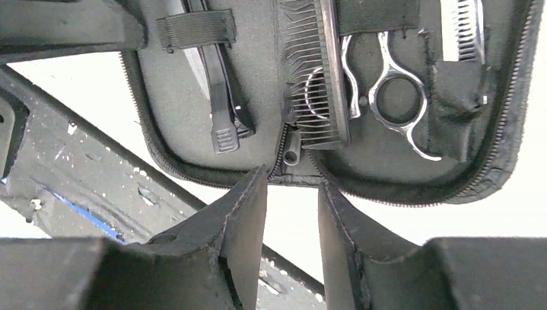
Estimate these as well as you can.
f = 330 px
Need depth of the spot at pixel (526, 143) from the camera. (Unit: inches)
6 inches
From the camera's point of view, is the spot at pixel (115, 191) more than 20 inches away?
No
What is the distance between the spot at pixel (395, 110) and the spot at pixel (115, 191), measured point to point in inches?
7 inches
